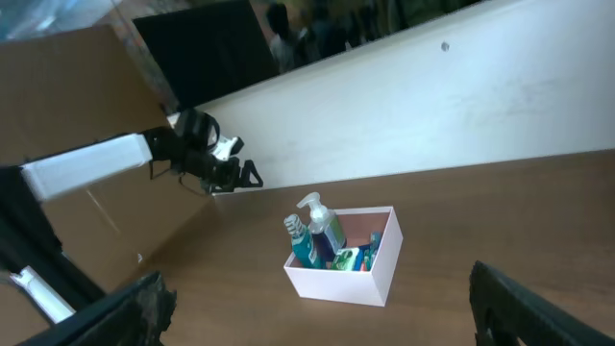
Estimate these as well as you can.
What's the camera-distance offset of the spot at x=90, y=73 beyond the spot at x=500, y=167?
Options: 51.8 cm | 28.2 cm
28.2 cm
Could you tell me how far apart the spot at x=90, y=73 and the spot at x=280, y=313 really are?
Options: 105.1 cm | 230.3 cm
105.1 cm
If I'm looking through this camera, how far away is the spot at x=36, y=234?
Options: 41.3 cm | 136.2 cm | 61.5 cm | 91.5 cm
41.3 cm
